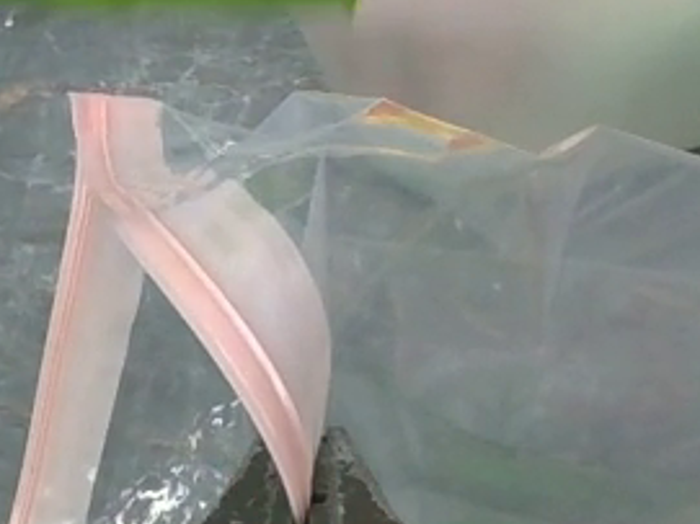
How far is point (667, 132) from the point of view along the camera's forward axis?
398 mm

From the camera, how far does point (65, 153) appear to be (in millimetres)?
514

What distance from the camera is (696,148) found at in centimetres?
42.1

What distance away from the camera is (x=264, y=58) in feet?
1.691

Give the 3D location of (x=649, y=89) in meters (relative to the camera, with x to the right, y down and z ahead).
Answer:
(0.097, -0.056, 0.370)

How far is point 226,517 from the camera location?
0.107 metres

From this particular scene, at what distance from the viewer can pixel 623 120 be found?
385mm

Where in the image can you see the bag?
(670,321)

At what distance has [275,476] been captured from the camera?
0.119 m

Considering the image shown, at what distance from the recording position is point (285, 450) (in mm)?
119
